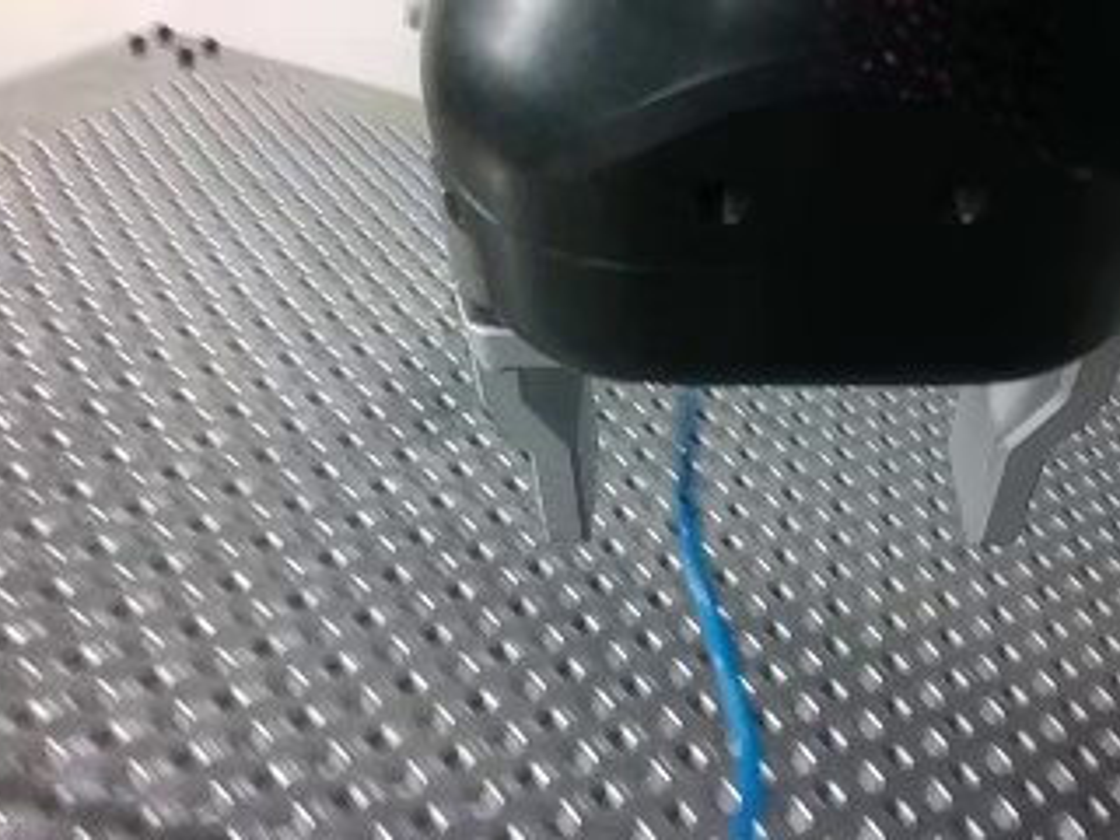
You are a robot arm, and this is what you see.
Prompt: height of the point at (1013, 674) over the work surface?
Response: Its height is 0mm.

